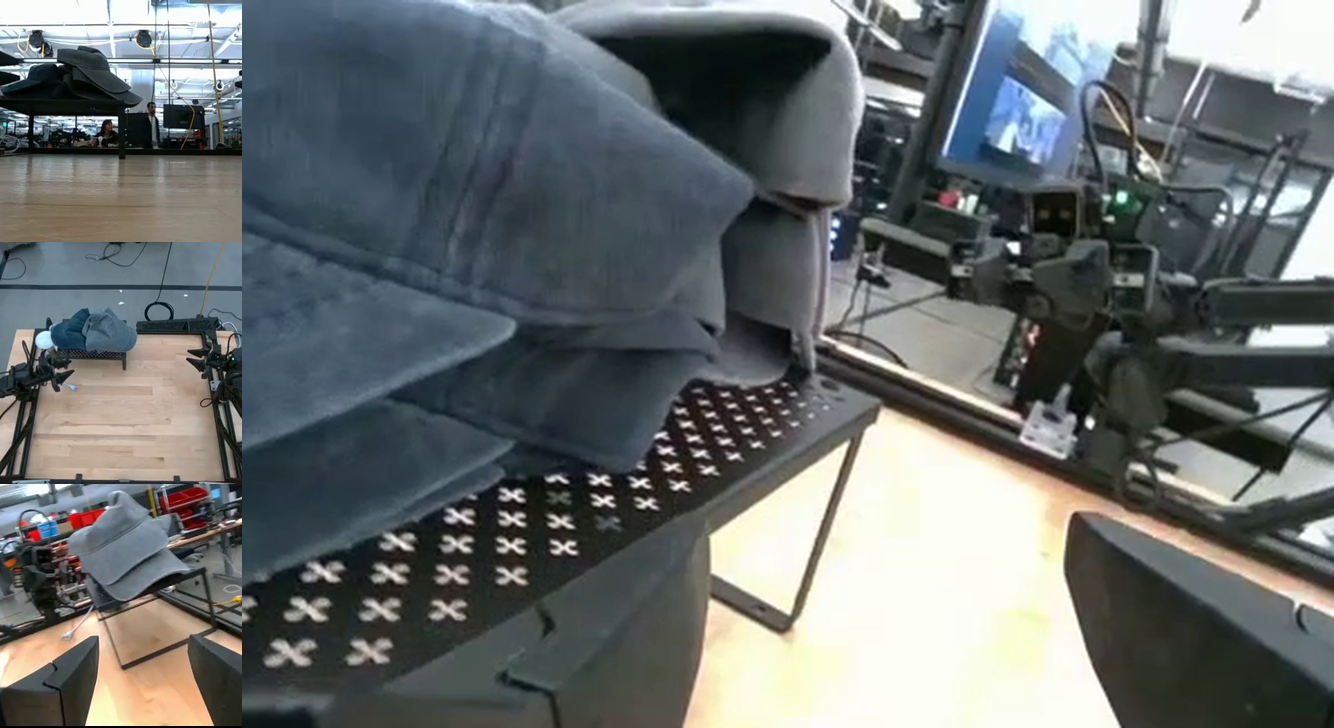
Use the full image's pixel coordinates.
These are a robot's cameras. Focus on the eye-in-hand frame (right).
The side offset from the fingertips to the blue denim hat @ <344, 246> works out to 8.9 centimeters left.
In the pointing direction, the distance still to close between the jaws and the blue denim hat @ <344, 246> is 2.5 centimeters.
